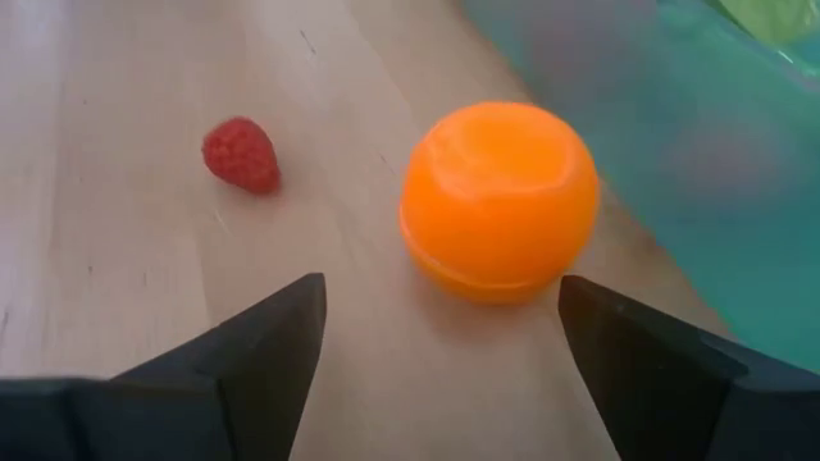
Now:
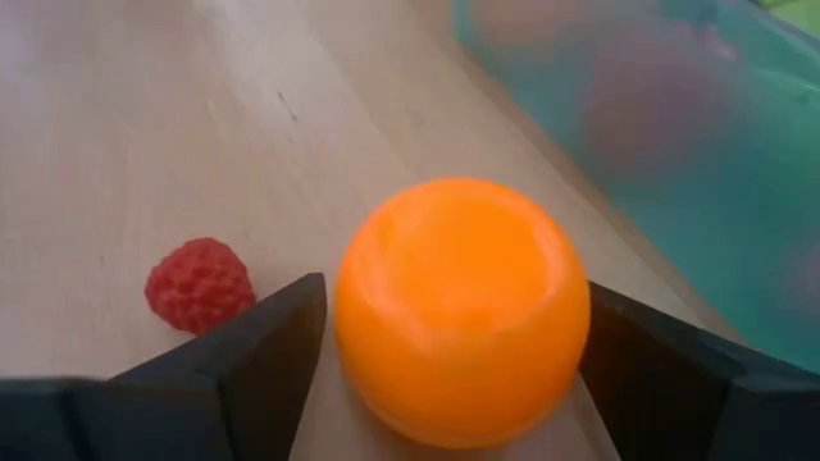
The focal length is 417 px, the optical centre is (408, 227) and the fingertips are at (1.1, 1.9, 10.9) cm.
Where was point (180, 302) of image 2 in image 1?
[225, 156]
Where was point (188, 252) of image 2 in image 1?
[231, 123]
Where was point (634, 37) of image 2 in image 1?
out of view
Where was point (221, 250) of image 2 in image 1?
[253, 126]
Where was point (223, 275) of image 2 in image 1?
[255, 142]
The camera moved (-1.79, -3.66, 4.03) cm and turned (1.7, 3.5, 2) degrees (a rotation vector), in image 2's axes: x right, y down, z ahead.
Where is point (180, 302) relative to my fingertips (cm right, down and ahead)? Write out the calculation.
Same point in image 1: (225, 156)
Lens distortion: small
Without the rotation = (225, 156) rotated by (-1.7, -3.5, -2) degrees = (192, 174)
Shift in y = 174 - 302 = -128 px
Pixels from centre = 174 - 227 = -53 px
Depth = (focal length * move down - pixels from centre * move ahead) / shift = (417 * (-3.66) - (-53) * 4.03) / (-128) = (-1526.22 - (-213.59)) / (-128) = -1312.63 / (-128) = 10.3 cm
Right of the camera = (x - centre x) * depth / focal length = (180 - 408) * 10.3 / 417 = -5.6 cm
Down from the camera = (y - centre y) * depth / focal length = (302 - 227) * 10.3 / 417 = 1.9 cm
Offset = (right, down, depth) - fingertips = (-5.6, 1.9, 10.3) - (1.1, 1.9, 10.9) = (-6.7, 0.0, -0.6) cm
Between the fingers? no
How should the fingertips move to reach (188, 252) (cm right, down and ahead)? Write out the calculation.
Same point in image 1: (231, 123)
Lens distortion: small
Without the rotation = (231, 123) rotated by (-1.7, -3.5, -2) degrees = (198, 140)
Shift in y = 140 - 252 = -112 px
Pixels from centre = 140 - 227 = -87 px
Depth = (focal length * move down - pixels from centre * move ahead) / shift = (417 * (-3.66) - (-87) * 4.03) / (-112) = (-1526.22 - (-350.61)) / (-112) = -1175.61 / (-112) = 10.5 cm
Right of the camera = (x - centre x) * depth / focal length = (188 - 408) * 10.5 / 417 = -5.5 cm
Down from the camera = (y - centre y) * depth / focal length = (252 - 227) * 10.5 / 417 = 0.6 cm
Offset = (right, down, depth) - fingertips = (-5.5, 0.6, 10.5) - (1.1, 1.9, 10.9) = (-6.6, -1.3, -0.4) cm
Between the fingers? no
